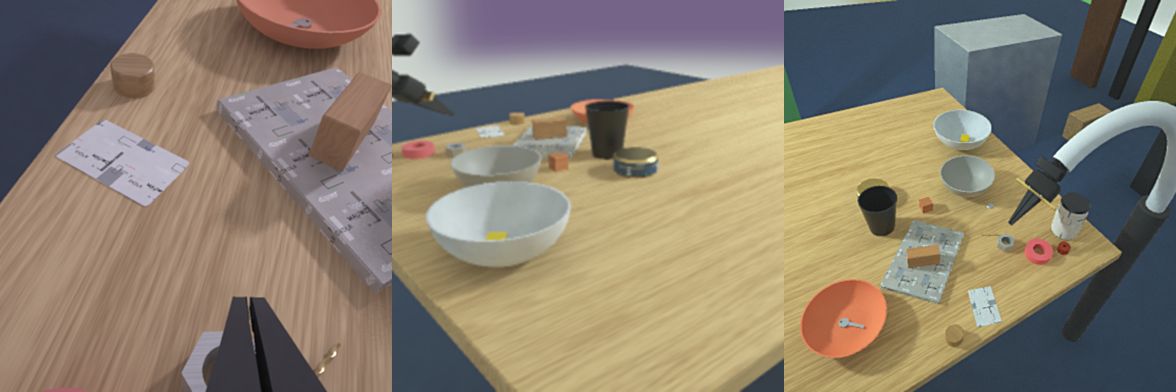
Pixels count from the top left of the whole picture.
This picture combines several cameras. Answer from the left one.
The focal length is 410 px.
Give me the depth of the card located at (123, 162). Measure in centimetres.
30.8 centimetres
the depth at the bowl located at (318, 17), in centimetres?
47.8 centimetres
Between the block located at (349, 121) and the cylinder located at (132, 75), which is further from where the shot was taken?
the cylinder
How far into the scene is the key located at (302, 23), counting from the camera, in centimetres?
45.6 centimetres
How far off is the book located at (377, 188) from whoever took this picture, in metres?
0.288 metres
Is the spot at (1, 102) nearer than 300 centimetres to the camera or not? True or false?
true
